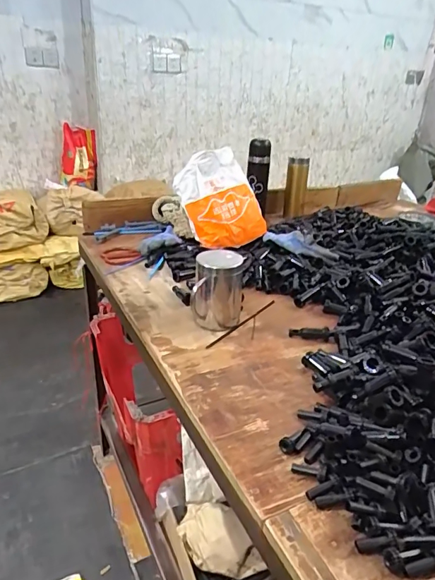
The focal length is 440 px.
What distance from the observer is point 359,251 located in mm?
1008

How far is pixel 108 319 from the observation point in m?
1.130

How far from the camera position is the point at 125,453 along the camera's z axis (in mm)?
1241

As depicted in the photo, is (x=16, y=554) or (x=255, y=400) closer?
(x=255, y=400)

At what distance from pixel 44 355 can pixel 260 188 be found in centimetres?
115.2

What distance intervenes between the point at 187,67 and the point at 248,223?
188.0cm

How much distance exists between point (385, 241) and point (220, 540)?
737 mm

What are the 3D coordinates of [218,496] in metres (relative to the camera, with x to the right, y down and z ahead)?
(0.002, 0.379, 0.807)

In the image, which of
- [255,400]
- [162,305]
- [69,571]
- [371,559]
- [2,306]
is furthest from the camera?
[2,306]

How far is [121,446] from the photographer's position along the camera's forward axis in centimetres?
126.3

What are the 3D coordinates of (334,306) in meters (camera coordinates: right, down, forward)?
(0.214, 0.030, 0.806)

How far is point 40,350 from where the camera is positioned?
184.2cm

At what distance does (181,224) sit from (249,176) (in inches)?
10.53

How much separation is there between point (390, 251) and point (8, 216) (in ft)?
5.756

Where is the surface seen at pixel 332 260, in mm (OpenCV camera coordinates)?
(254, -65, 968)

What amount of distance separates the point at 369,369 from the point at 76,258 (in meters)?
1.961

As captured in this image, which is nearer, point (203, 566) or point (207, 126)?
point (203, 566)

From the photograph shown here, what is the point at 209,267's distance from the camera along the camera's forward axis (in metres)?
0.711

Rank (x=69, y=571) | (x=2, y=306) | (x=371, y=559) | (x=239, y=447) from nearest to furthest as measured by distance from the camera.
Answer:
(x=371, y=559) < (x=239, y=447) < (x=69, y=571) < (x=2, y=306)

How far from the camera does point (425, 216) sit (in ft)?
4.400

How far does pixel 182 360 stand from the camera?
663mm

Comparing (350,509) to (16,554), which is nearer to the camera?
(350,509)

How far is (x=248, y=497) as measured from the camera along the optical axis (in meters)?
0.458
